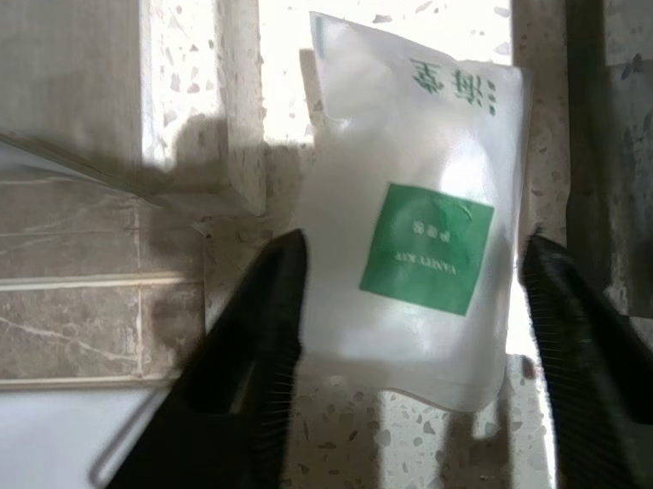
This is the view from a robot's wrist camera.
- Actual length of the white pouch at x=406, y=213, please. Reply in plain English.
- About 9.1 centimetres.
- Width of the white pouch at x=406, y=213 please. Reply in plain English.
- My estimate is 5.9 centimetres.
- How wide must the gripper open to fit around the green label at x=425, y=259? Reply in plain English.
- It's about 2.9 centimetres across.
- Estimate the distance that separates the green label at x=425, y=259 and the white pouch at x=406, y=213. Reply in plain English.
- approx 1.3 centimetres
